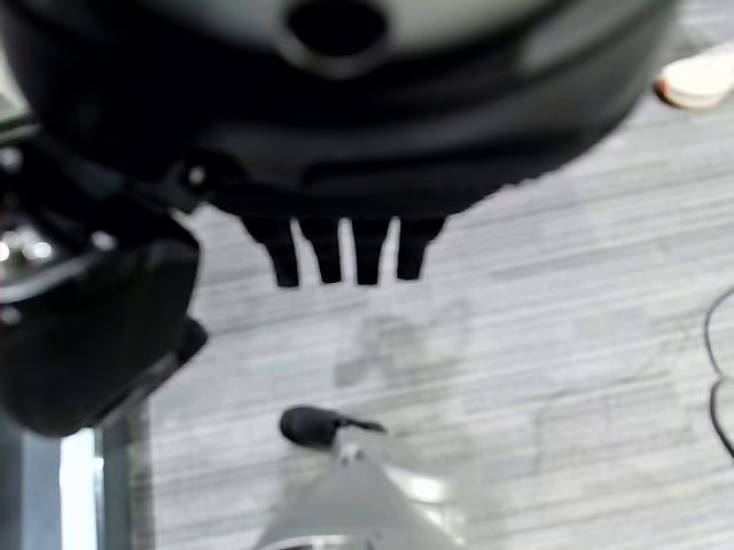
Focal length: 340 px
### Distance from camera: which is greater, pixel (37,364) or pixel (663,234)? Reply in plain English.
In this photo, of pixel (37,364) and pixel (663,234), the more distant one is pixel (663,234).

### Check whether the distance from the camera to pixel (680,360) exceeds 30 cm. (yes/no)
yes

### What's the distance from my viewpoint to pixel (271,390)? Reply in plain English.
The depth of pixel (271,390) is 62.0 cm.

